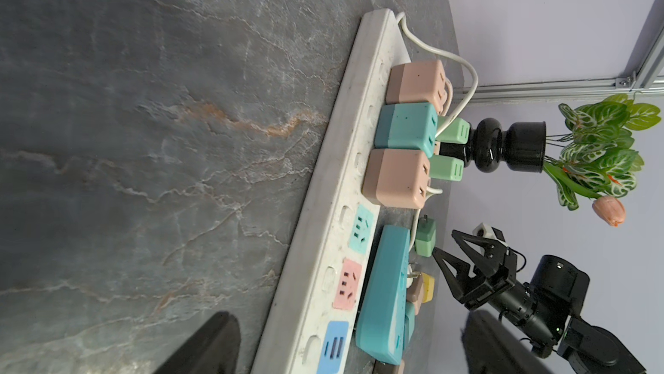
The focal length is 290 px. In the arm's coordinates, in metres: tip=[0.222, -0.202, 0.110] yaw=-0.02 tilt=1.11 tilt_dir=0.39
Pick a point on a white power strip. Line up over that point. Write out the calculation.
White power strip: at (307, 333)
Where the gripper would land: (177, 265)
Error right in the image ~ 0.060 m
Error up in the image ~ -0.059 m
Image right, in the arm's axes = (cos(yaw), sin(yaw)) = (cos(-0.02), sin(-0.02)) = (1.000, -0.020)
Image up, in the arm's axes = (-sin(yaw), cos(yaw)) = (0.020, 1.000)
Move = error right * image right + error up * image up = 0.060 * (1.000, -0.020) + (-0.059) * (0.020, 1.000) = (0.059, -0.060) m
Target = tip + move = (0.222, -0.202) + (0.059, -0.060) = (0.281, -0.262) m
Length of the move = sqrt(0.059**2 + (-0.060)**2) = 0.084 m
Lined up to begin with (within 0.02 m)? 0.084 >= 0.02, so no
